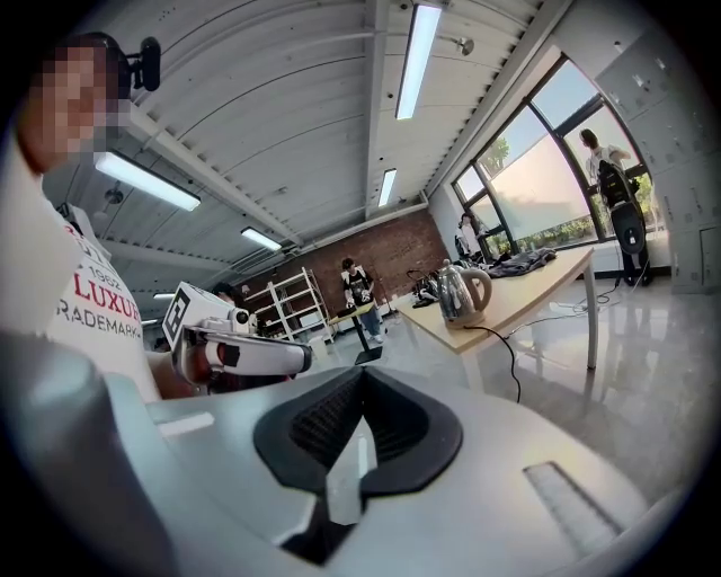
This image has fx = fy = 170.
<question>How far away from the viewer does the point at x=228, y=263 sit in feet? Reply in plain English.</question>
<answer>11.9 ft, roughly.</answer>
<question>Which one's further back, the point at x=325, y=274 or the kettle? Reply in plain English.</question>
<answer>Probably the point at x=325, y=274.</answer>
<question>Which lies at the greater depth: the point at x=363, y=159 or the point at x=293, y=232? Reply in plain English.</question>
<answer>The point at x=293, y=232 is the more distant one.</answer>
